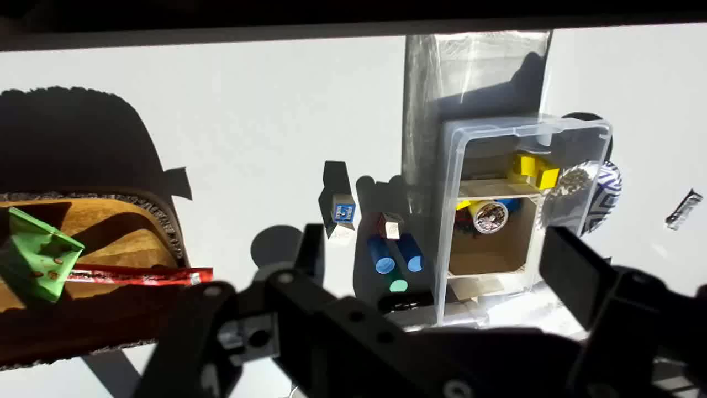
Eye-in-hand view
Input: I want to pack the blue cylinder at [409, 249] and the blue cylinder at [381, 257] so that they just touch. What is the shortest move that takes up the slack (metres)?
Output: 0.019 m
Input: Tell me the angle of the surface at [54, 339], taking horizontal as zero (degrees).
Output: 43 deg
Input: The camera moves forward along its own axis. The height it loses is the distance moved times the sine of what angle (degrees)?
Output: 58 deg
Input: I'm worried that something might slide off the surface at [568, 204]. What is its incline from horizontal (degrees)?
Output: 30 deg
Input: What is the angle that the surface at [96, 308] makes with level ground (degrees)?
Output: 11 deg
